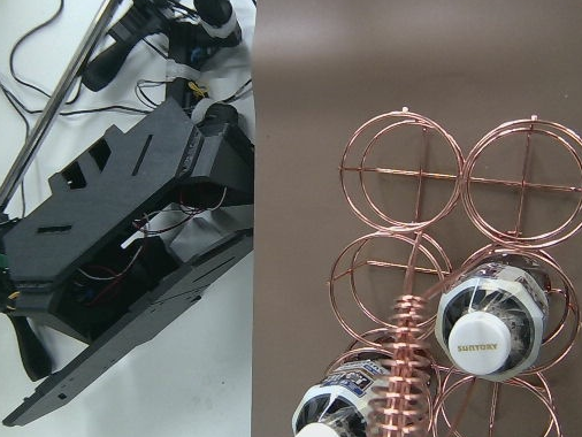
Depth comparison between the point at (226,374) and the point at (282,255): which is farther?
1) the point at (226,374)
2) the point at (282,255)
1)
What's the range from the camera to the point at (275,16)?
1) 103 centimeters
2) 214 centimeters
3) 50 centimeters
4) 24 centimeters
3)
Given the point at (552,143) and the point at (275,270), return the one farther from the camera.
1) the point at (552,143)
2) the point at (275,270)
2)
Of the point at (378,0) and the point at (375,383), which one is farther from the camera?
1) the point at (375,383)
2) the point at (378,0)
2)
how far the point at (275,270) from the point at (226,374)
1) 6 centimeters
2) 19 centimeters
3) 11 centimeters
2)
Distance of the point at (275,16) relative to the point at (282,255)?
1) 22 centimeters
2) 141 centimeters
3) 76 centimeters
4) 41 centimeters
1)
